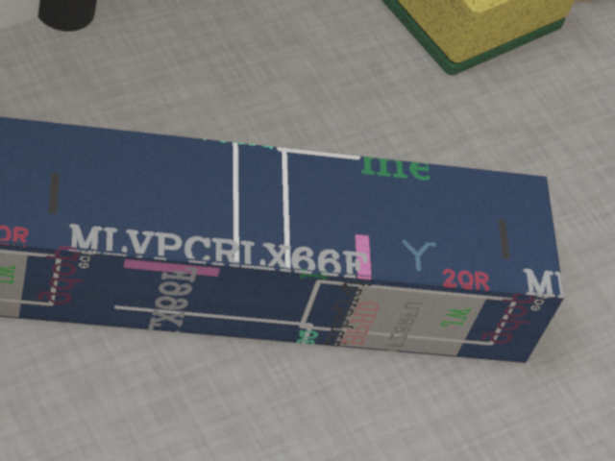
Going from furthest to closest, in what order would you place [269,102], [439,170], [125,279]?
[269,102] > [439,170] > [125,279]

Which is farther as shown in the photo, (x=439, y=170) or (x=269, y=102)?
(x=269, y=102)

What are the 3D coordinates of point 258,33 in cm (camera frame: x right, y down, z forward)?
(-1.7, -6.9, 60.6)

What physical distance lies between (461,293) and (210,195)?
0.080m

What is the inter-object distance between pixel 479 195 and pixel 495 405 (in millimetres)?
65

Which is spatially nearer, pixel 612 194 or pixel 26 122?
pixel 26 122

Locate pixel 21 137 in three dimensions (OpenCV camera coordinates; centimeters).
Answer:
(-8.4, -2.7, 50.7)

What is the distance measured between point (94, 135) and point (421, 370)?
12.4 cm

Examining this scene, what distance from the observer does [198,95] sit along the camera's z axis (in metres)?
0.583

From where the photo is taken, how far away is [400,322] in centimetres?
52.4

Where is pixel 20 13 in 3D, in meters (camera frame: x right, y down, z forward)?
(-0.097, -0.073, 0.582)

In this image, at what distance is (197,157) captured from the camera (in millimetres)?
517

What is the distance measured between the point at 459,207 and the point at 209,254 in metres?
0.082

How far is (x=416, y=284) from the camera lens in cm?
50.8

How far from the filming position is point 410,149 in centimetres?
58.9

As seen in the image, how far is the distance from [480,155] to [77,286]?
0.162m

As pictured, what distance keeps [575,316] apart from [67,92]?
7.16 inches

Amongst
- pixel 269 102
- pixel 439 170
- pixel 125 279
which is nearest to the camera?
pixel 125 279

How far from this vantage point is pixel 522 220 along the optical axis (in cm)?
52.9

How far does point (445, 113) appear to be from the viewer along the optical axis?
1.975ft

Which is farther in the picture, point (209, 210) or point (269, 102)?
point (269, 102)

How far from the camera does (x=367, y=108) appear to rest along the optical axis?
596mm

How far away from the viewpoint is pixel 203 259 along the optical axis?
49.5 cm
